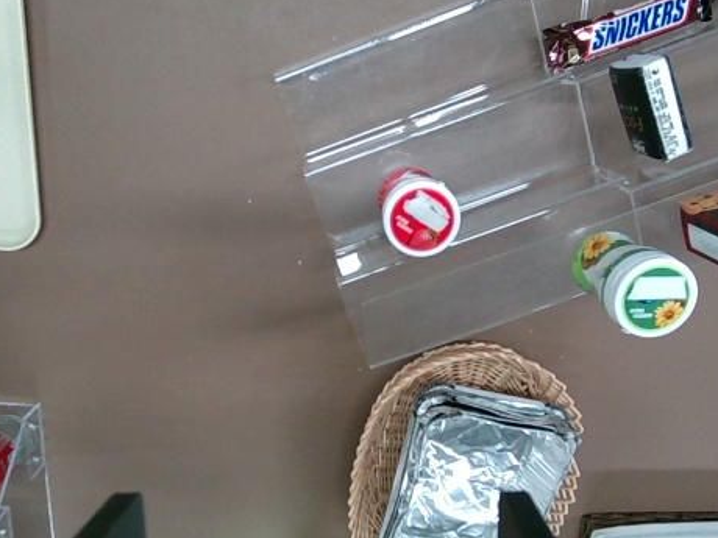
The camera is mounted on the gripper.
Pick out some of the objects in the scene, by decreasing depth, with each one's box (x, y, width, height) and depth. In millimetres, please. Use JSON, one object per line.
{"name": "small black box", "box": [610, 55, 81, 106], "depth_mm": 421}
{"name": "white red-lidded cup", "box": [378, 167, 82, 90], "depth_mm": 414}
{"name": "white green-labeled jar", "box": [573, 231, 125, 106], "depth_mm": 376}

